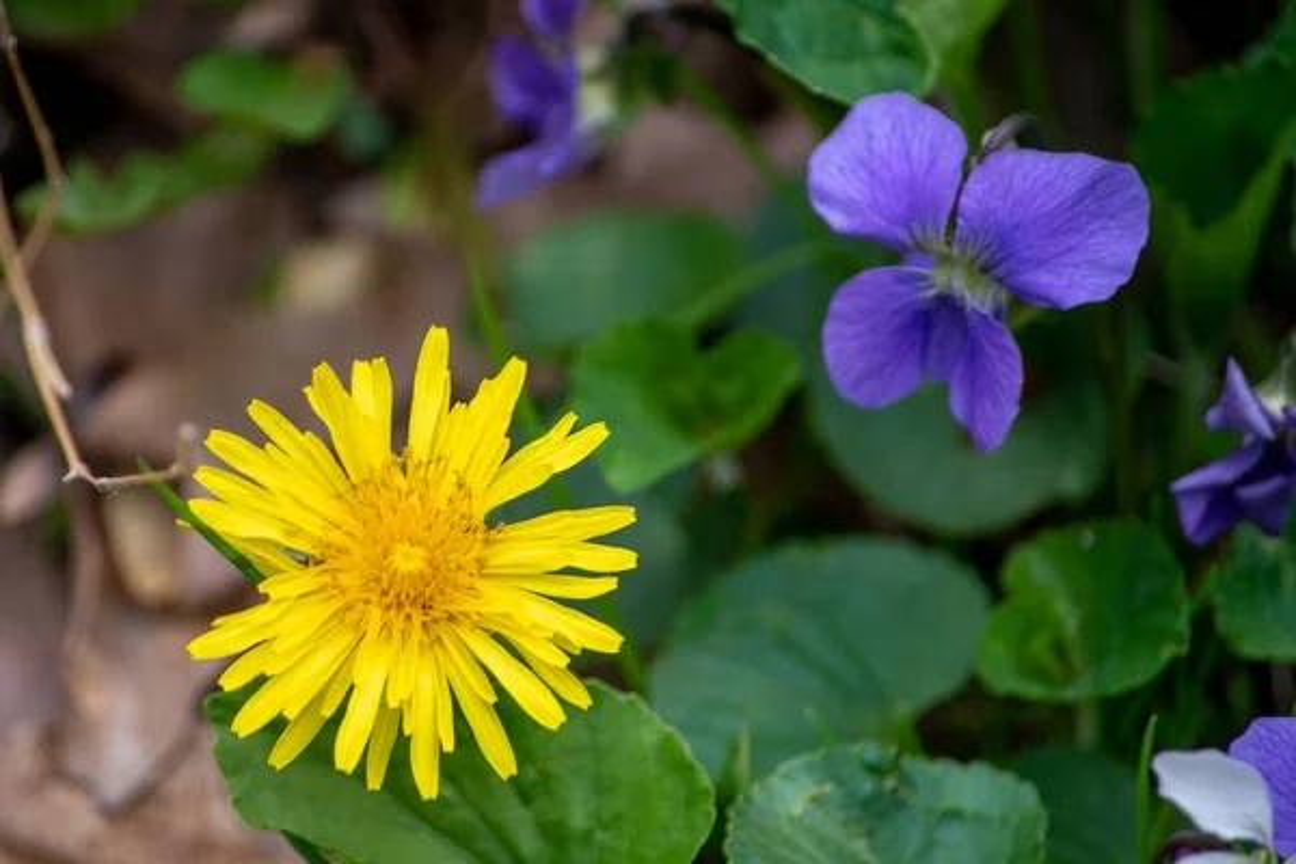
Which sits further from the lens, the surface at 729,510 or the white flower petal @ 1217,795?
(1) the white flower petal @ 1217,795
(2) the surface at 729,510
2

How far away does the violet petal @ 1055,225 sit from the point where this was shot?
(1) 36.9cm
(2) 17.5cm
2

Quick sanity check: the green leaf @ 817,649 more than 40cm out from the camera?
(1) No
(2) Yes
1

